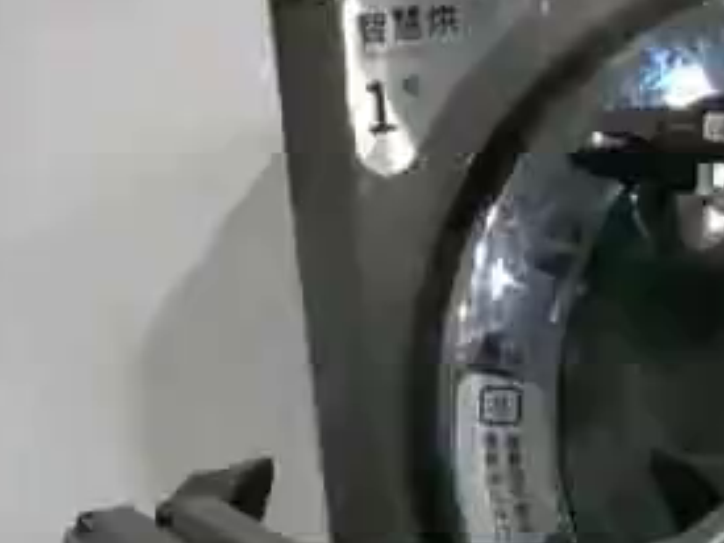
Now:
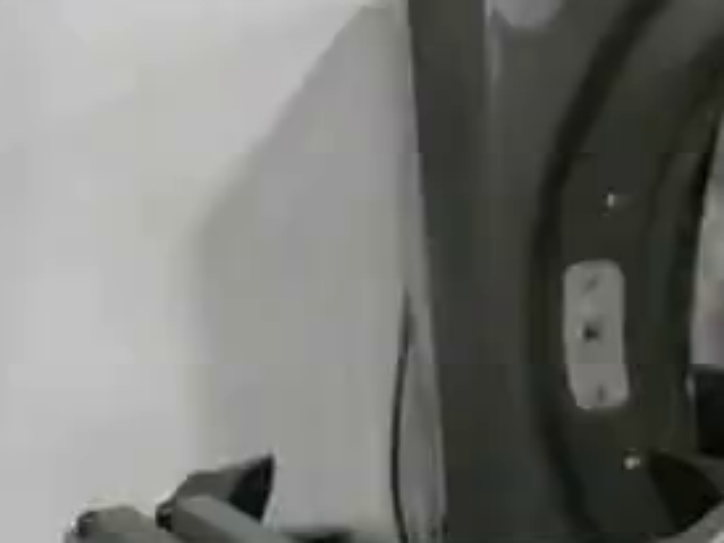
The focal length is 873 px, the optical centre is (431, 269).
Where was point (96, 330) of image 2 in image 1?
[36, 456]
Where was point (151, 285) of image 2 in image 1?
[90, 409]
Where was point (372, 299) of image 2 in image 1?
[304, 411]
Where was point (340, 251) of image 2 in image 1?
[272, 367]
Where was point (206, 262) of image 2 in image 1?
[143, 383]
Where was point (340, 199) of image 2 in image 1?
[271, 316]
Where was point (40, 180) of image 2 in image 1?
out of view
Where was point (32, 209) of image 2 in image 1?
out of view
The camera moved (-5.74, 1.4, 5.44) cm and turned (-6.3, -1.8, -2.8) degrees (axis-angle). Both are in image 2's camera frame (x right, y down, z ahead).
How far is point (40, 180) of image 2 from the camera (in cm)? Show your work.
In image 1: out of view, so can't triangulate
Depth by eye ~ 103.6 cm
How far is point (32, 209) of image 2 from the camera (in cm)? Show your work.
In image 1: out of view, so can't triangulate
Depth by eye ~ 103.5 cm
